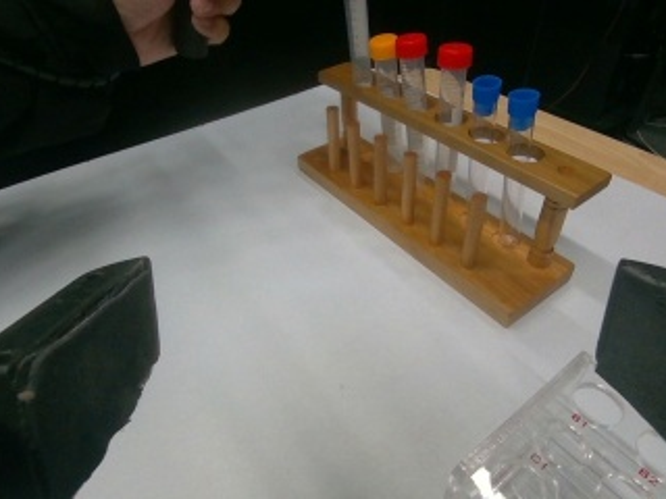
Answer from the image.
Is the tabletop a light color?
Yes, it's white.
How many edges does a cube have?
Twelve edges
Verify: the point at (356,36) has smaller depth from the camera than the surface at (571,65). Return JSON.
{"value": true}
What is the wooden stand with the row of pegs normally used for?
It holds test tubes upright and gives them pegs to dry on.
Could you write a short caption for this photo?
Capped tubes in a wooden rack
